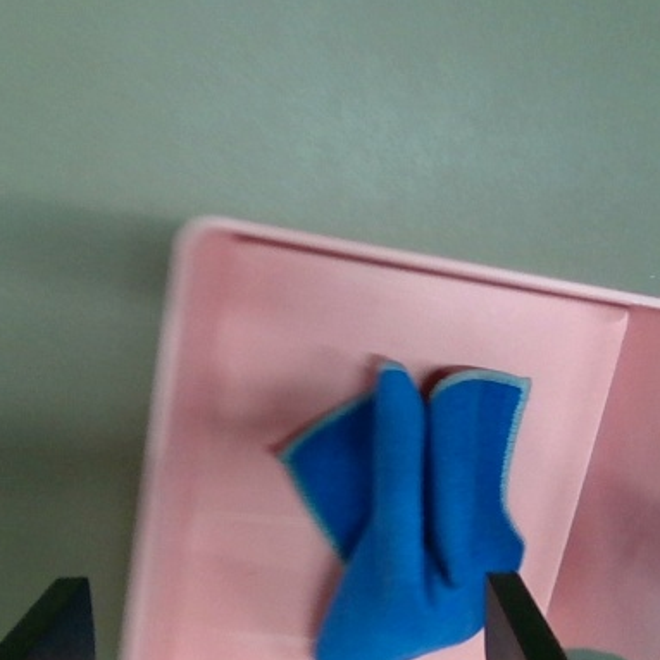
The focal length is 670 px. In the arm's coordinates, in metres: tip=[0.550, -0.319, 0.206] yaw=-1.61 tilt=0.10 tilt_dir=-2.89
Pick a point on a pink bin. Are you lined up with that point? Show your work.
Pink bin: at (166, 495)
Where the gripper would land: (300, 369)
Gap right in the picture ~ -0.059 m
Gap up in the picture ~ -0.034 m
Picture right, in the arm's axes = (cos(yaw), sin(yaw)) = (cos(-1.61), sin(-1.61)) = (-0.039, -0.999)
Picture up, in the arm's axes = (-sin(yaw), cos(yaw)) = (0.999, -0.039)
Move = gap right * picture right + gap up * picture up = -0.059 * (-0.039, -0.999) + (-0.034) * (0.999, -0.039) = (-0.032, 0.060) m
Target = tip + move = (0.550, -0.319) + (-0.032, 0.060) = (0.518, -0.259) m
Length of the move = sqrt((-0.032)**2 + 0.060**2) = 0.068 m
Lined up (within 0.02 m)? 0.068 >= 0.02, so no
